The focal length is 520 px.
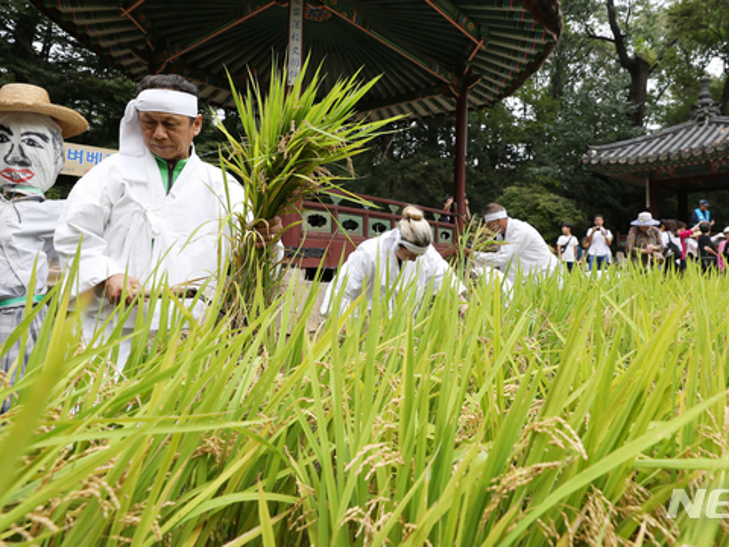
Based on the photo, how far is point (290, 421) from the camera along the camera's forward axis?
0.56 metres

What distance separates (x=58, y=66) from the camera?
9.81 metres

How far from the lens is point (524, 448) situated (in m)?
0.51

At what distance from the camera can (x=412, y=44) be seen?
246 inches

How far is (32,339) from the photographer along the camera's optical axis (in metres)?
2.28

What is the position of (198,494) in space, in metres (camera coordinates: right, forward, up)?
(-0.15, 0.50, -0.21)

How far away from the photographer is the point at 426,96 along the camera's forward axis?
674 centimetres

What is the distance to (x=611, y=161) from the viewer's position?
38.7 ft

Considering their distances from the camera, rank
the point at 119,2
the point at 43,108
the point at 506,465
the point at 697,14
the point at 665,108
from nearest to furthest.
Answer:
the point at 506,465
the point at 43,108
the point at 119,2
the point at 697,14
the point at 665,108

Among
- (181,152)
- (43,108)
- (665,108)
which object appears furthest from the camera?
(665,108)

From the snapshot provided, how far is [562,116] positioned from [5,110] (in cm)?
1563

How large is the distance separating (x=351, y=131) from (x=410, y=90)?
6394mm

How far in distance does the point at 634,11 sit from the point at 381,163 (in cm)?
1208

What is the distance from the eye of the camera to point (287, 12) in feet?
18.9

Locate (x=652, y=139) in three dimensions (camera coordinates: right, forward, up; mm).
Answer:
(7354, 12676, 3434)

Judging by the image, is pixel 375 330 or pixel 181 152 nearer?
pixel 375 330

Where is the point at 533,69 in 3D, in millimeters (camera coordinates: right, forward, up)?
(1980, 5905, 2382)

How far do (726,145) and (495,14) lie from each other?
312 inches

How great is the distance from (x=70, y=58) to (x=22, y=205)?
961cm

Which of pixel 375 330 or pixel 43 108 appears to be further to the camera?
pixel 43 108

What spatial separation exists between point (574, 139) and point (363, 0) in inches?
444

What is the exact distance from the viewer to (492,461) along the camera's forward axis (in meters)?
0.43

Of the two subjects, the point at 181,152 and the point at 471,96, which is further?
the point at 471,96
